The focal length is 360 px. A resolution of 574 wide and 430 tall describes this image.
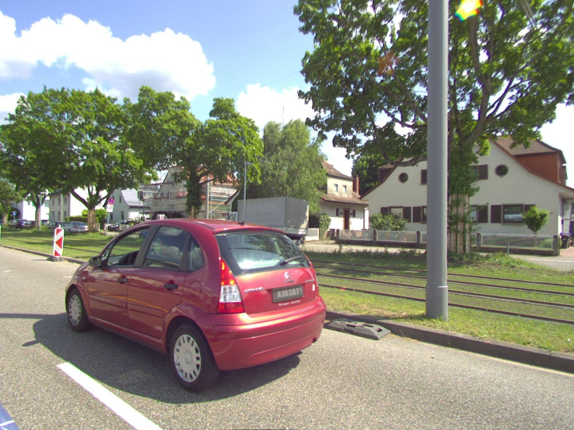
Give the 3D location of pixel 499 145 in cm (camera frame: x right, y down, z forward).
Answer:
(1425, -455, 2519)

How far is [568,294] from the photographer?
8.09m

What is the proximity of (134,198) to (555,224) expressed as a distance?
55307 millimetres

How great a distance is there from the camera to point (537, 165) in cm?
2553

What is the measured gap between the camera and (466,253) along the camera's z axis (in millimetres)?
13660

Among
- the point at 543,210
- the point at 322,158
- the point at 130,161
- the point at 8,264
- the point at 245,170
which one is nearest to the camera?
the point at 8,264

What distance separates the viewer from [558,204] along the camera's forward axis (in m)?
23.3

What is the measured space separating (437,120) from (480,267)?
26.8 ft

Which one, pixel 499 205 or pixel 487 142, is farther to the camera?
pixel 499 205

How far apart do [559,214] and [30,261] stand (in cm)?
2829

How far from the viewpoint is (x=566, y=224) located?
90.8 ft

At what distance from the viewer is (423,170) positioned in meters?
28.3

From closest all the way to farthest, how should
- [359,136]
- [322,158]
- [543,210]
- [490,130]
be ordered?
[490,130] → [359,136] → [543,210] → [322,158]

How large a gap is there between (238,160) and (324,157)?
466 inches

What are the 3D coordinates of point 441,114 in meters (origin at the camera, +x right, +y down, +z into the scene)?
(2.26, -1.44, 5.44)

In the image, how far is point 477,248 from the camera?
14.2 metres

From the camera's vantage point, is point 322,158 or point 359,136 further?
point 322,158

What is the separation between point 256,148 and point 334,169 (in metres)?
18.6

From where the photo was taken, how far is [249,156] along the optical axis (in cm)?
2121

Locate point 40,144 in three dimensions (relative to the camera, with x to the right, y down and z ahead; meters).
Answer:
(-23.27, -6.50, 32.17)

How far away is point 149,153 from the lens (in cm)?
2207

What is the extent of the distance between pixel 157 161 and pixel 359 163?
97.0 ft
